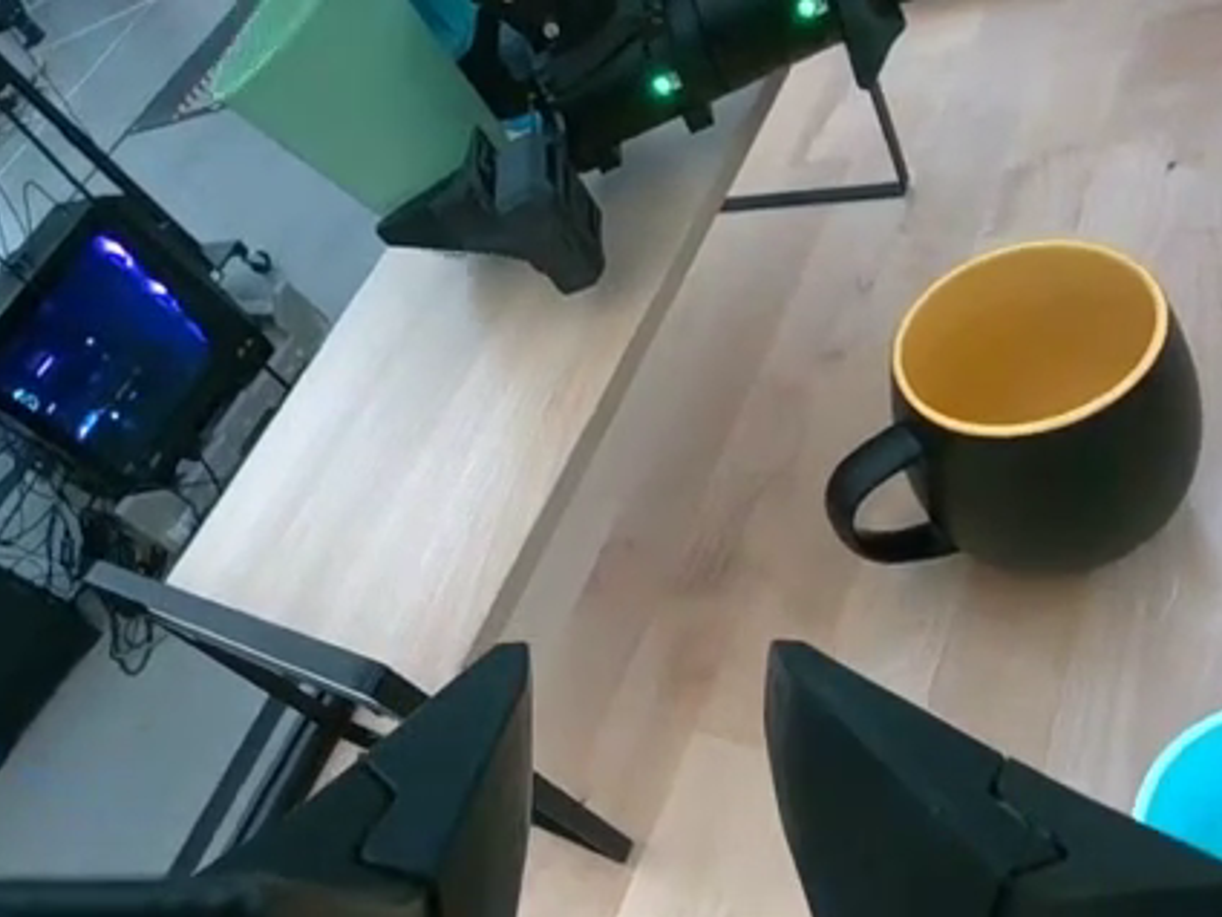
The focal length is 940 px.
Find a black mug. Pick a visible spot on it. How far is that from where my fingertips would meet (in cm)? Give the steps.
Where the fingertips would meet: at (653, 692), depth ≈ 11.0 cm
Black mug: at (1041, 436), depth ≈ 29.7 cm
Forward = object depth − fingertip depth = 29.7 − 11.0 = 18.7 cm
Right of the fingertips ≈ 14.2 cm
Down from the fingertips ≈ -4.8 cm
Straight-line distance = √(forward² + right² + down²) = √(18.7² + 14.2² + (-4.8)²) = 24.0 cm
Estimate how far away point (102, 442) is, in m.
2.196
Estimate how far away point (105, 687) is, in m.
2.222
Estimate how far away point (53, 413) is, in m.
2.118
